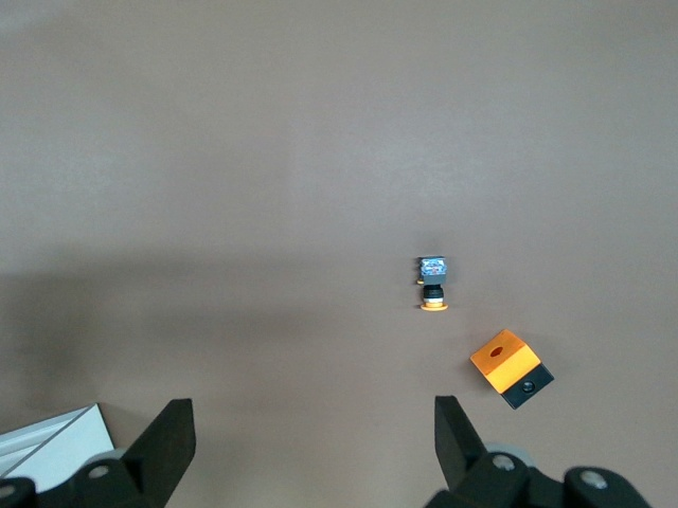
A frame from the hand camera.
<question>The spot at pixel column 157, row 385 is less than 100 centimetres from camera, true? (yes/no)</question>
<answer>yes</answer>
<question>The spot at pixel column 174, row 18 is less than 40 centimetres from camera, true? (yes/no)</question>
<answer>no</answer>
<question>The spot at pixel column 147, row 195 is less than 84 centimetres from camera, true? (yes/no)</question>
<answer>yes</answer>
<question>The spot at pixel column 518, row 44 is less than 80 centimetres from camera, true? (yes/no)</question>
<answer>yes</answer>
<question>The spot at pixel column 19, row 23 is less than 30 centimetres from camera, true? (yes/no)</question>
<answer>no</answer>
<question>The spot at pixel column 206, row 443 is less than 50 centimetres from camera, true? (yes/no)</question>
<answer>no</answer>
<question>Is the spot at pixel column 372, row 377 nearer than 100 centimetres to the camera or not? (yes/no)</question>
<answer>yes</answer>
